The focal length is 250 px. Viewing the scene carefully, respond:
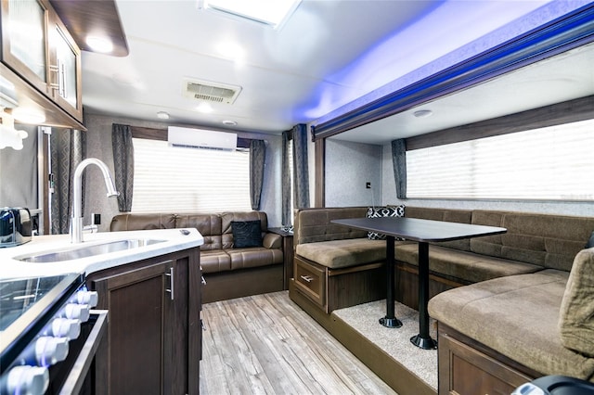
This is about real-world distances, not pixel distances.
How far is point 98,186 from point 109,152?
0.49 m

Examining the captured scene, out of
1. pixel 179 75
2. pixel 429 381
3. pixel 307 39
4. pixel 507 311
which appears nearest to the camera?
pixel 507 311

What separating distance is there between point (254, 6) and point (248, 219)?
9.29 feet

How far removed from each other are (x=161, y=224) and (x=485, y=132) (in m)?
4.05

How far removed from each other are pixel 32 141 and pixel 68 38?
1250mm

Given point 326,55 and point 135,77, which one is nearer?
point 326,55

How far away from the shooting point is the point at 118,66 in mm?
2070

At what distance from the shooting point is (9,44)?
0.90 meters

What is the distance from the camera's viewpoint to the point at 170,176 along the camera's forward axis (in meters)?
3.74

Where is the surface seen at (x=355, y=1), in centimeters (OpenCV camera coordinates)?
(33, -111, 140)

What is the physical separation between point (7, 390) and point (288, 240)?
120 inches

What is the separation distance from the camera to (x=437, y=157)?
10.6 ft

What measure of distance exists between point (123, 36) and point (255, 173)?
2.78 metres

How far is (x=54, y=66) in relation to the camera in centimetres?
125

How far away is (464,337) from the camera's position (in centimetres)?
125

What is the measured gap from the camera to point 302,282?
2.84 meters

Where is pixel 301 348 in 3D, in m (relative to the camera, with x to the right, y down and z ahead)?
(0.03, 1.26, 2.07)

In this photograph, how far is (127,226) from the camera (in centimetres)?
318

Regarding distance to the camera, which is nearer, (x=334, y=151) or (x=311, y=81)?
(x=311, y=81)

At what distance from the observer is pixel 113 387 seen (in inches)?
39.1

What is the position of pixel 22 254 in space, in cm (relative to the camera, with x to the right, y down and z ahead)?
(-125, 26, 113)

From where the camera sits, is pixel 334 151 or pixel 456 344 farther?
pixel 334 151

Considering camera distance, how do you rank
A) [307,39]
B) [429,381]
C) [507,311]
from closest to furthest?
[507,311]
[429,381]
[307,39]
